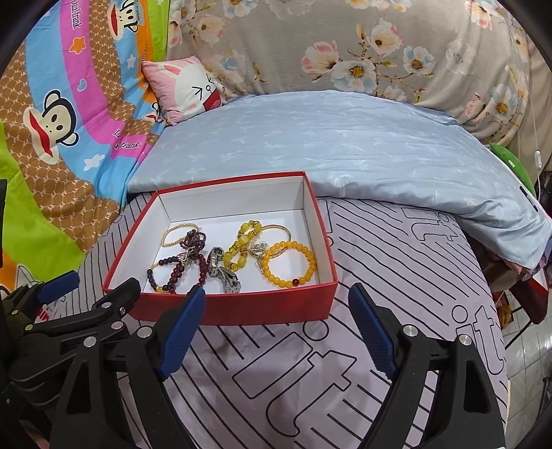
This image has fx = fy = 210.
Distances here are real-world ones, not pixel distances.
The estimated distance from the spot at <156, 235> to the spot at <151, 247> is 2.5 cm.
The distance separating the spot at <290, 267> and the spot at <375, 223> is roughly 14.3 cm.
Seen from the camera, the spot at <196, 83> lies at a depth of 73.0 cm.
By my estimate, the spot at <156, 235> is 28.4 cm from the camera.
The 3D distance between the spot at <211, 214> and the spot at <332, 246> comes to 18.8 cm.
Of the two, the spot at <211, 214> and the spot at <290, 267>, the farther is the spot at <211, 214>.
